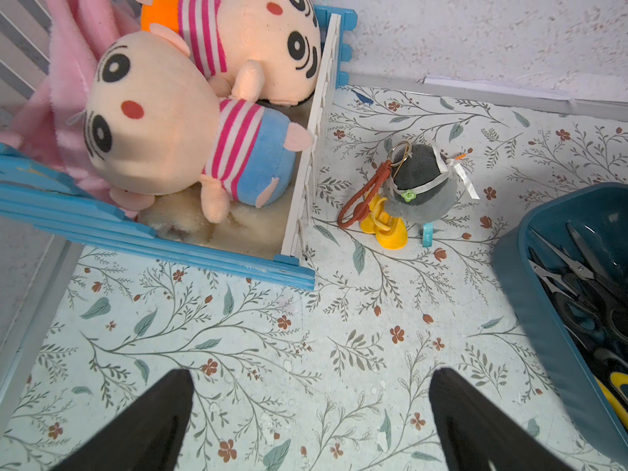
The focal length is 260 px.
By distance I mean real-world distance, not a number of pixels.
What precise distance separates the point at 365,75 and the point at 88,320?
48.0cm

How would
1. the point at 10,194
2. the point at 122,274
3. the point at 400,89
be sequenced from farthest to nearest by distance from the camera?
1. the point at 400,89
2. the point at 122,274
3. the point at 10,194

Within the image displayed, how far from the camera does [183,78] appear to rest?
0.649 ft

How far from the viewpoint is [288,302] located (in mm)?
299

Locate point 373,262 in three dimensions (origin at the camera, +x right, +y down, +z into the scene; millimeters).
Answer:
(70, 30, 311)

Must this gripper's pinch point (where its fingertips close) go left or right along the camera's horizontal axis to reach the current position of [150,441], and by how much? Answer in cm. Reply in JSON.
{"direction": "left", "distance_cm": 4.5}

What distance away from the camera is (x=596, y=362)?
260 mm

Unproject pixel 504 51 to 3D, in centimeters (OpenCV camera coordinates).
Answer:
(26.6, -24.0, 36.1)

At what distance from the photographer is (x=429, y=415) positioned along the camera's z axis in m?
0.264

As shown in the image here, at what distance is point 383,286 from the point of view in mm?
302

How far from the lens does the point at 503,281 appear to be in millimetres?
290

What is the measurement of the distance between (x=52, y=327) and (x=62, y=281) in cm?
4.8

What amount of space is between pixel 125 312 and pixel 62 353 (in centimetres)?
7.4

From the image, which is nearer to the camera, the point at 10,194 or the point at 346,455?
the point at 10,194

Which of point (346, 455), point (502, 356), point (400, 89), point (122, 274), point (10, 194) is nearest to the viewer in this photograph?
point (10, 194)

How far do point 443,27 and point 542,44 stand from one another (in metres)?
0.136

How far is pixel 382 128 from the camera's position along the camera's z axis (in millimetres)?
366

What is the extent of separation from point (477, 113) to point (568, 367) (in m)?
0.306

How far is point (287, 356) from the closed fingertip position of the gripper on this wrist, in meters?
0.202

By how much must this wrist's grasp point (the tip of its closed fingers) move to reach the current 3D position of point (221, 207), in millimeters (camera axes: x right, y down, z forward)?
(-81, -72, 131)

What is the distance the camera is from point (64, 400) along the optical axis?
0.907 feet

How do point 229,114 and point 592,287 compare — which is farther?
point 592,287

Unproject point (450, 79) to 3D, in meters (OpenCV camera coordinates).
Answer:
(0.210, -0.225, 0.400)

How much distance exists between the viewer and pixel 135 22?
0.264 metres

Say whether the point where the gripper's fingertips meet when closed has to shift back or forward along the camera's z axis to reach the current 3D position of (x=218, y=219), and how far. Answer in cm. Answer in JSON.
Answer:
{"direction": "forward", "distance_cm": 13.1}

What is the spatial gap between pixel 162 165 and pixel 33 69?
16.8 cm
